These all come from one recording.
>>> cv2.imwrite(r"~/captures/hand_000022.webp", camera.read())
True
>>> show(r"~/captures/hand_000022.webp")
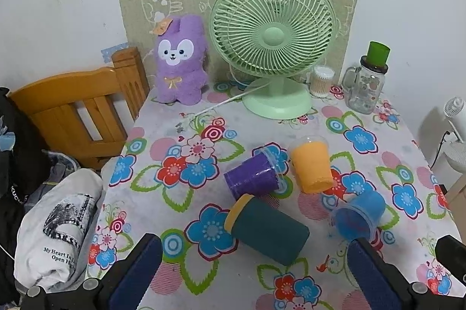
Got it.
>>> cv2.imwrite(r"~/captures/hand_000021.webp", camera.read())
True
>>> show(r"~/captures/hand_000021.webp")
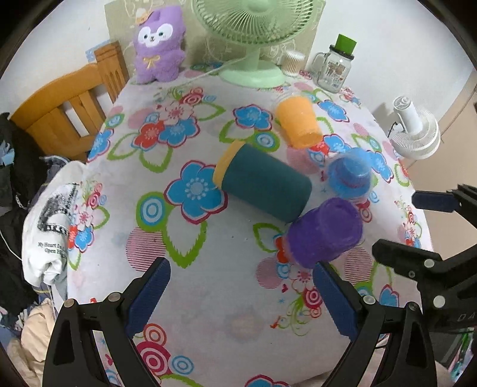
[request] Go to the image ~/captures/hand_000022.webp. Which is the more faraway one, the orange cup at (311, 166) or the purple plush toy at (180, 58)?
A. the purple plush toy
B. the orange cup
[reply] A
